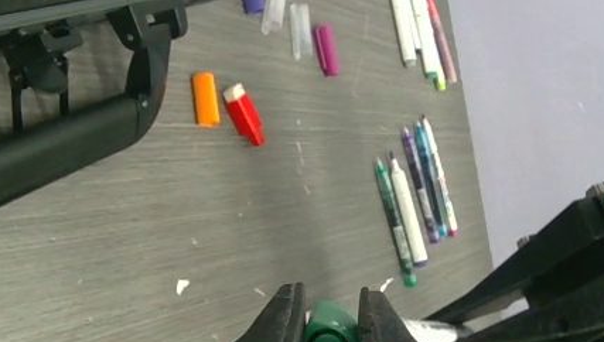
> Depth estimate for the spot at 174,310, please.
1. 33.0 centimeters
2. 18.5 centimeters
1
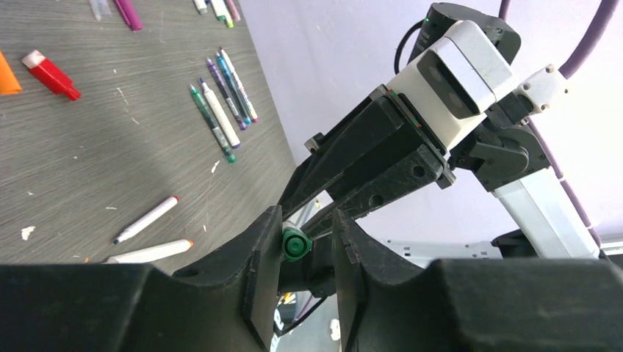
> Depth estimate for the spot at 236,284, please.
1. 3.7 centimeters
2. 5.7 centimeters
2
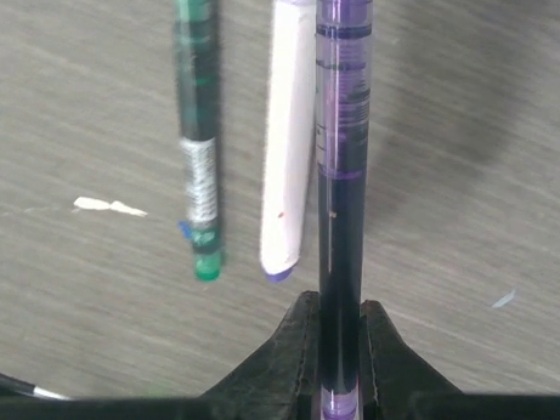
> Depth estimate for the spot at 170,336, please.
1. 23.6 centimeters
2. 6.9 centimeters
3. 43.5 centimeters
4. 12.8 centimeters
1
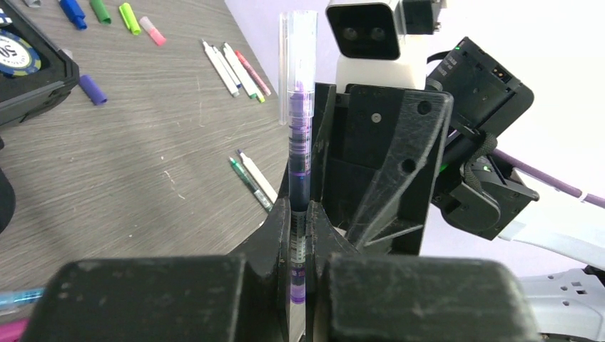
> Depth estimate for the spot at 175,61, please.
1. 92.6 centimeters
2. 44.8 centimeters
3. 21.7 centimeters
2
